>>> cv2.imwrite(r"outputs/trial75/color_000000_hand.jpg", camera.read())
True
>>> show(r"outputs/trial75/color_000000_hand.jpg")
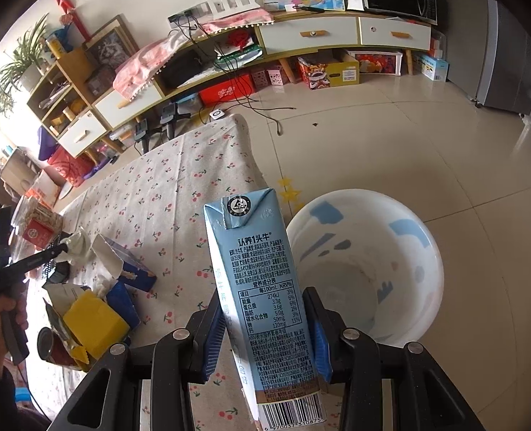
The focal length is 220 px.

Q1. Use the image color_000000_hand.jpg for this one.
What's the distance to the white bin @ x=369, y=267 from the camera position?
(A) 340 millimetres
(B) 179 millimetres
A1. (A)

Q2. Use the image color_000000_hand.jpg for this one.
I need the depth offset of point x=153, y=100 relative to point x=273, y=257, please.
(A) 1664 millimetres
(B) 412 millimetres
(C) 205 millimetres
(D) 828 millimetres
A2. (D)

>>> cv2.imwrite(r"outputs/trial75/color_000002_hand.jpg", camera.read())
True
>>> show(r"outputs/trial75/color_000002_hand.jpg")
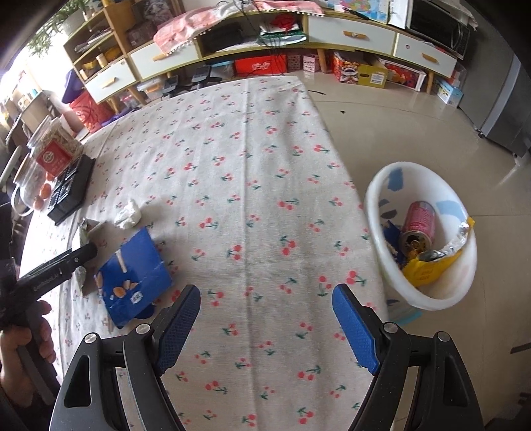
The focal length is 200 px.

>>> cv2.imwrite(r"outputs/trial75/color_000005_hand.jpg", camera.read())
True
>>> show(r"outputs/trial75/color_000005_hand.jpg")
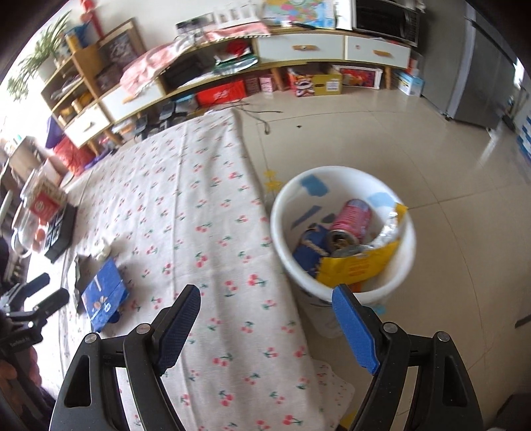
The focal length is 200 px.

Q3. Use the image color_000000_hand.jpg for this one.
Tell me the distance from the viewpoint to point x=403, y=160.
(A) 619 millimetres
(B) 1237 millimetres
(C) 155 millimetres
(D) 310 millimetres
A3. (A)

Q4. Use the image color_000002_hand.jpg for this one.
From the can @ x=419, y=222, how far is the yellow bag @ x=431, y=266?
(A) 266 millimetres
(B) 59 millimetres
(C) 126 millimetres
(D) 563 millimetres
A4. (B)

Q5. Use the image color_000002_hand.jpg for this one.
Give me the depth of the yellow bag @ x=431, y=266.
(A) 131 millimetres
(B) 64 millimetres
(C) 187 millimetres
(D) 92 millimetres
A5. (C)

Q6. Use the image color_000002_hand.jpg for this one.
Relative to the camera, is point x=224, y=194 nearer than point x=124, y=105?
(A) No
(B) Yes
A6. (B)

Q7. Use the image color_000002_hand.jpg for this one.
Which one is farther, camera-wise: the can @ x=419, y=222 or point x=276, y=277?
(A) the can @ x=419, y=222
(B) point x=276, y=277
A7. (A)

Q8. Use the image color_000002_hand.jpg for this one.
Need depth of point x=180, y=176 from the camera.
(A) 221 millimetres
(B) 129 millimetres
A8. (A)

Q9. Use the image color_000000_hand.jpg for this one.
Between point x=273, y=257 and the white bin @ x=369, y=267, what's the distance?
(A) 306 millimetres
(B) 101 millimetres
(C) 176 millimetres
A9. (A)

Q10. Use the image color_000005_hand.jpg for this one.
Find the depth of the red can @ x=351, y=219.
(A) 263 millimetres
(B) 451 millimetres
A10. (A)

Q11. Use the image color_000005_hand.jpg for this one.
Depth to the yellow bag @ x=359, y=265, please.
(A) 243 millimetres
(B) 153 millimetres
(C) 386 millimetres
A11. (A)

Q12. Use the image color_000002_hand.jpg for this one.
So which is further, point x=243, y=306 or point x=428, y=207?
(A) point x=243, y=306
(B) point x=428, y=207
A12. (B)

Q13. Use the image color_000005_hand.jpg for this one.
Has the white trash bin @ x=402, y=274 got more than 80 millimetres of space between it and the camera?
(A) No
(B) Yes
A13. (B)

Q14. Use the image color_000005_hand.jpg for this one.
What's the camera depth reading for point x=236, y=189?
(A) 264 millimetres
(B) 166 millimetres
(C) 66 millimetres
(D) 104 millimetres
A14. (A)

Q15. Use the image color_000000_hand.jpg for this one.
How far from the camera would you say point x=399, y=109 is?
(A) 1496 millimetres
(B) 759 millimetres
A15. (B)

